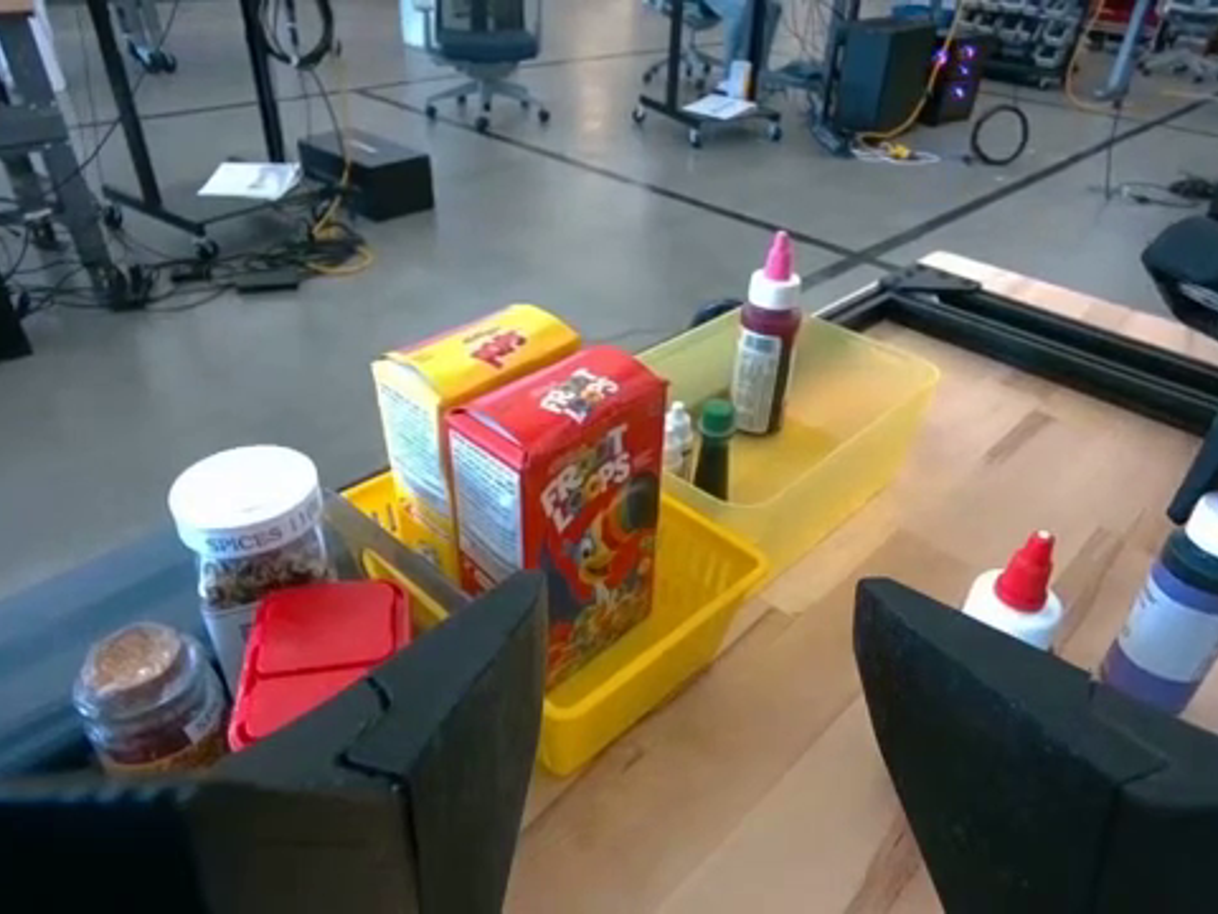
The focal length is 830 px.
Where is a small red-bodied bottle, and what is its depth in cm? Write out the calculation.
Pixel: (770, 316)
Edges: (757, 434), (780, 232)
Span in pixels = sqrt((780 - 757)**2 + (434 - 232)**2) = 203 px
True span ~ 11.6 cm
Depth = focal length * true span / span in pixels = 830 * 11.6 / 203 = 47.4 cm
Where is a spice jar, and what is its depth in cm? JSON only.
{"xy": [150, 702], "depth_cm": 25.5}
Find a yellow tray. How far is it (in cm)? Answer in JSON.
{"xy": [709, 567], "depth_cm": 34.0}
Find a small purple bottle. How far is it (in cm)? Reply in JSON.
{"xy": [1198, 592], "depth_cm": 30.0}
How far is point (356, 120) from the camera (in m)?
4.314
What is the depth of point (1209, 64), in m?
5.462
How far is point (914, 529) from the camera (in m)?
0.432
